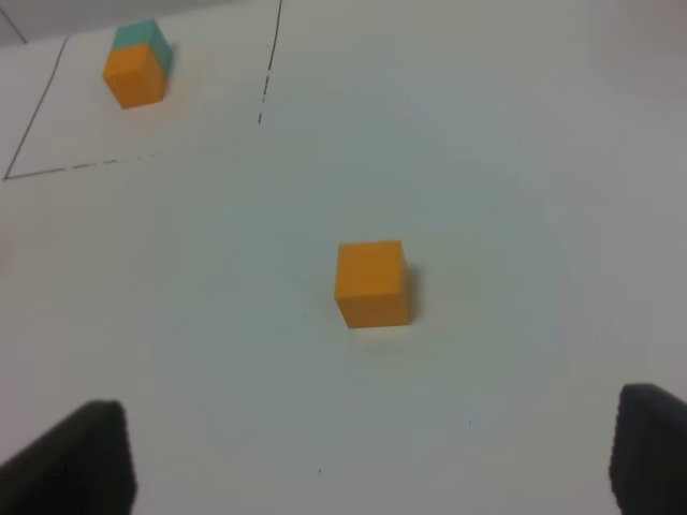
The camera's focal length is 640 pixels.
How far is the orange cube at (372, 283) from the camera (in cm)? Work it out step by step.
Physical size ≈ 5.4 cm
Edge pixels: (370, 242), (375, 326)
Size in pixels = sqrt((375 - 370)^2 + (326 - 242)^2) = 84 px
Distance from the camera = focal length * physical size / size in pixels = 640 * 5.4 / 84 = 41.1 cm
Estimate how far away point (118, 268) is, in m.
0.502
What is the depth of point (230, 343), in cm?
43.2
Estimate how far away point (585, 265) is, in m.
0.402
